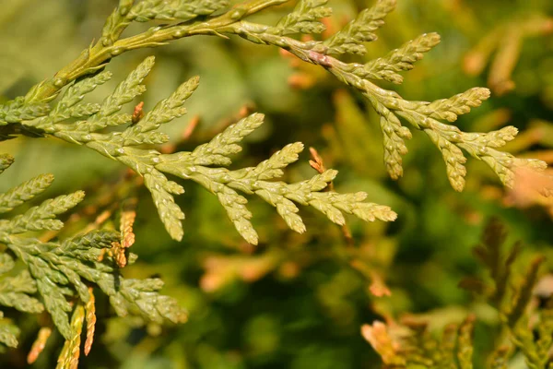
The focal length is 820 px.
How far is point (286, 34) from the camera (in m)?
0.117
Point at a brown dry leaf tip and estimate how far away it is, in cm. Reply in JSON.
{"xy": [90, 321], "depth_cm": 11.7}
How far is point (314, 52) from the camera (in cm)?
11.7
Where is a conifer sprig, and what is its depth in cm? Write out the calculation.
Location: (197, 160)
Edges: (56, 107), (394, 218)
Apparent size = √((394 − 56)² + (218 − 107)²) = 356 px
True size ≈ 5.1 cm
Distance = focal length × true size / apparent size = 820 × 5.1 / 356 = 11.7 cm
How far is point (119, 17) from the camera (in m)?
0.117
